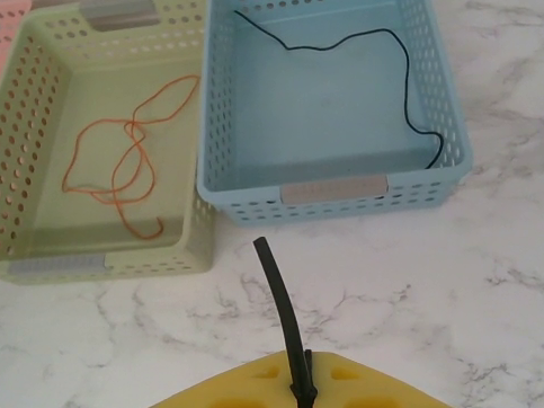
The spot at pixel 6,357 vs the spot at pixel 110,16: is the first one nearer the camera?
yes

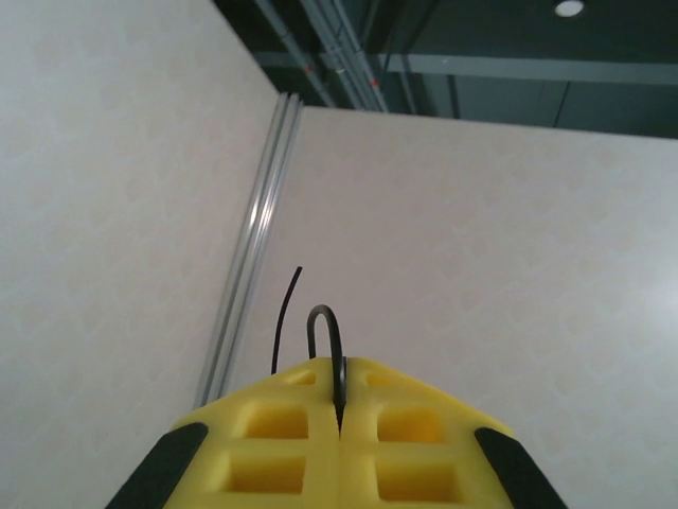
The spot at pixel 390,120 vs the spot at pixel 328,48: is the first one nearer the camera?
yes

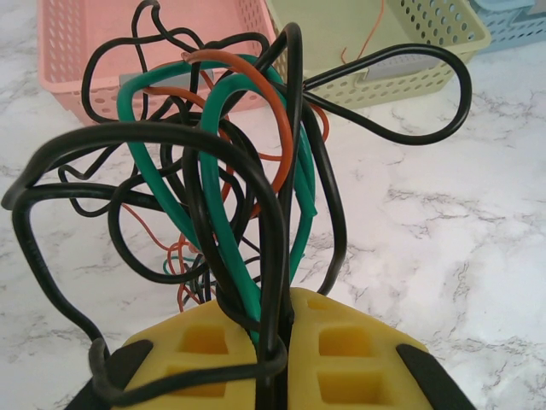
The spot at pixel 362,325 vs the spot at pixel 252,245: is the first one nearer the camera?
yes

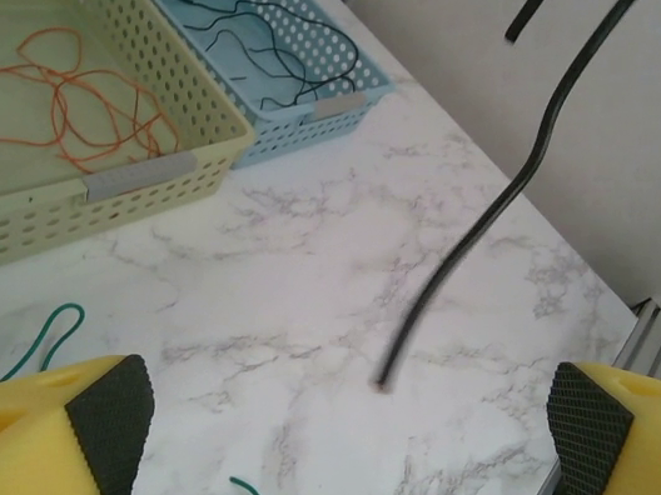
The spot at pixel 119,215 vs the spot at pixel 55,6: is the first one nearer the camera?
yes

